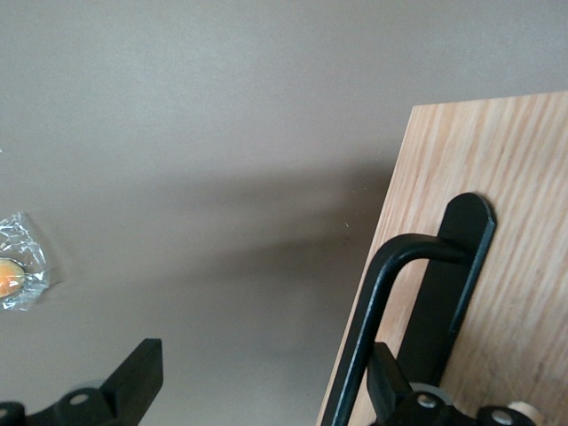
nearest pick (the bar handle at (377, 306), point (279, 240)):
bar handle at (377, 306)
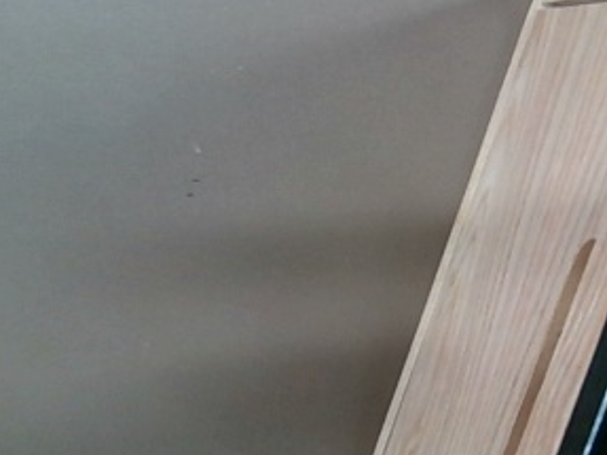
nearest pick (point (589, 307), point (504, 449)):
point (589, 307)
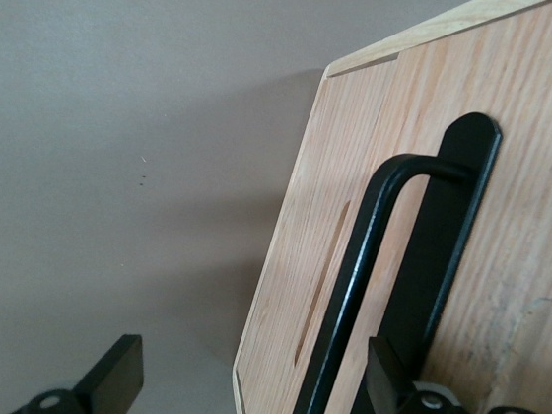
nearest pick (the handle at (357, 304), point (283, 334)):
handle at (357, 304)
